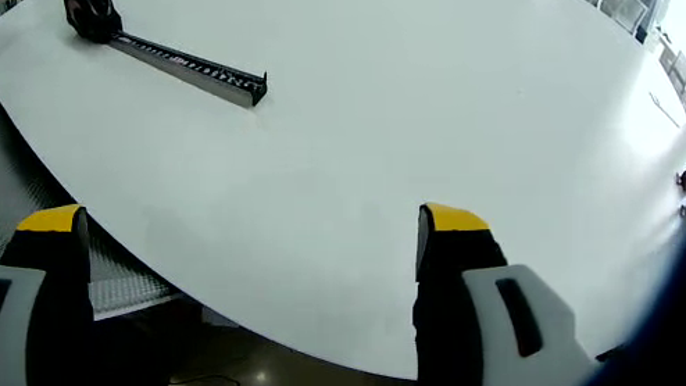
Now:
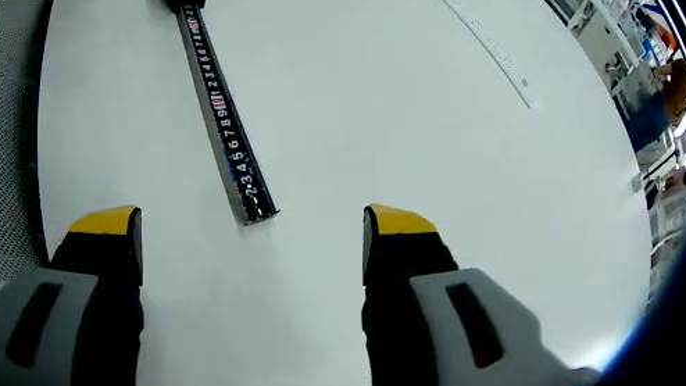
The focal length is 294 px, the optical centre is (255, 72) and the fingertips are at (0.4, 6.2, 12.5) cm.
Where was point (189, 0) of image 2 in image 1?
[112, 28]
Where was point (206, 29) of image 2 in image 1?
[136, 38]
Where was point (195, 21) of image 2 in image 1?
[125, 38]
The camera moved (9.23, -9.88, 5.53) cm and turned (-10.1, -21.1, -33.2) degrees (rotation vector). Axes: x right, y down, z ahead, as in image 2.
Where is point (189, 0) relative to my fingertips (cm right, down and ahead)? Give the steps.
Same point in image 1: (112, 28)
Lens distortion: too large to triangulate
Depth by eye ~ 30.9 cm
Right of the camera ~ -7.2 cm
Down from the camera ~ -7.8 cm
From the fingertips = (right, down, depth) - fingertips = (-7.2, -7.8, 30.9) - (0.4, 6.2, 12.5) = (-7.6, -14.0, 18.4) cm
Between the fingers? no
